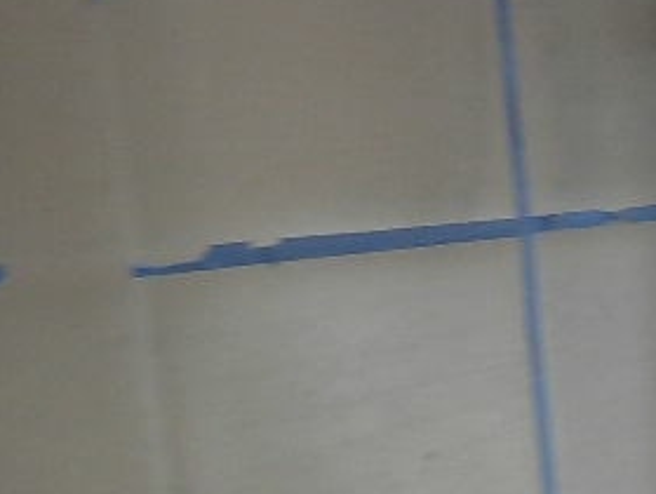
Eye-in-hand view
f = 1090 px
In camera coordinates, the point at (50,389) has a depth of 382 millimeters.
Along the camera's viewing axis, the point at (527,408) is 529 millimeters out.
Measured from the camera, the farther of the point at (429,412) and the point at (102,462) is the point at (429,412).
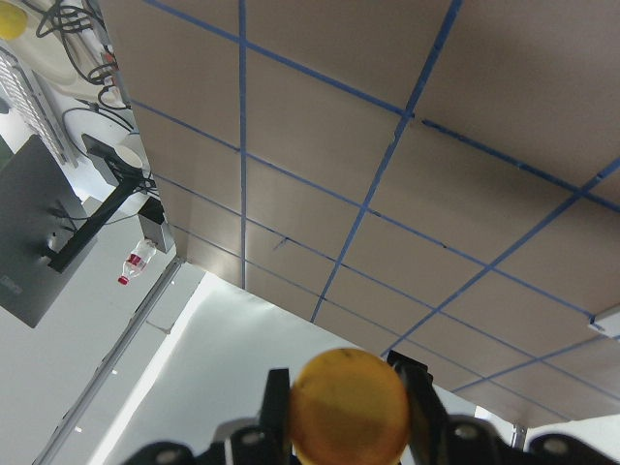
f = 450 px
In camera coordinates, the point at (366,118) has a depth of 618 millimeters.
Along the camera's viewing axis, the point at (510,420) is 1395 millimeters out.
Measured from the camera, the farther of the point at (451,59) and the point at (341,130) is the point at (341,130).
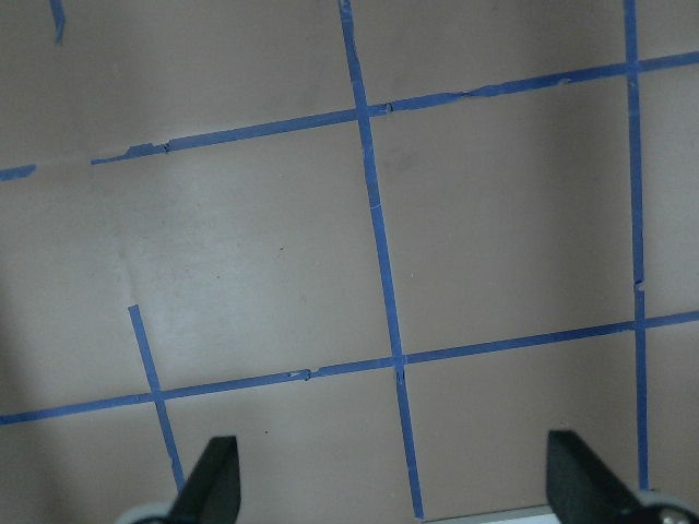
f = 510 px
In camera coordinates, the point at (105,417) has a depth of 523 millimeters.
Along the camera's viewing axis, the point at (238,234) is 476 millimeters out.
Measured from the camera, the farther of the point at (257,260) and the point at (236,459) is the point at (257,260).
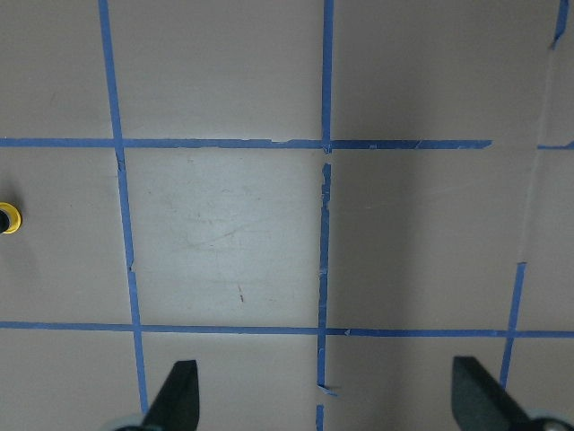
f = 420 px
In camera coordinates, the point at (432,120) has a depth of 466 millimeters.
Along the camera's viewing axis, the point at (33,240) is 518 millimeters out.
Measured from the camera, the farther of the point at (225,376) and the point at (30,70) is the point at (225,376).
